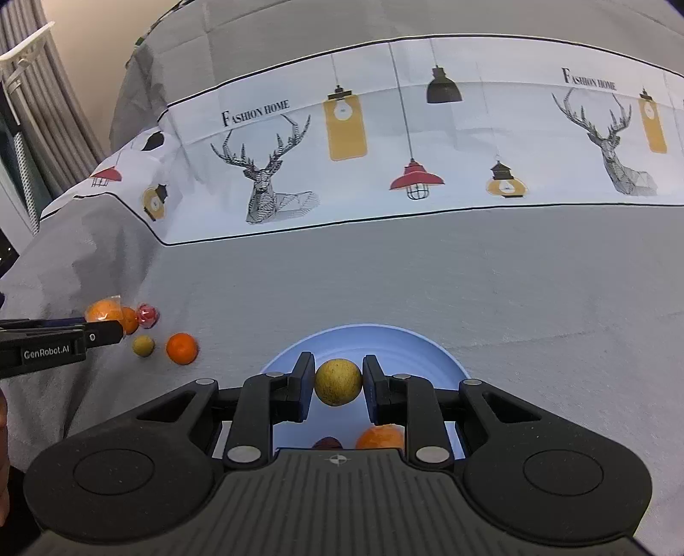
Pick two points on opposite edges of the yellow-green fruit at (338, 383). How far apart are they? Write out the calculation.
Physical size: about 1.9 cm
Edges: (338, 358), (338, 406)
Apparent size = 406 - 358 = 48 px
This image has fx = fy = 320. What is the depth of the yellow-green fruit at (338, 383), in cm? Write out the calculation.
Depth = focal length * physical size / apparent size = 320 * 1.9 / 48 = 12.7 cm
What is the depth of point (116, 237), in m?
0.406
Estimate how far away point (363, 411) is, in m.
0.253
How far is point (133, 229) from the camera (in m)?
0.438
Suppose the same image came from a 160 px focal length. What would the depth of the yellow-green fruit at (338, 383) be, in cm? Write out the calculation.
Depth = focal length * physical size / apparent size = 160 * 1.9 / 48 = 6.3 cm
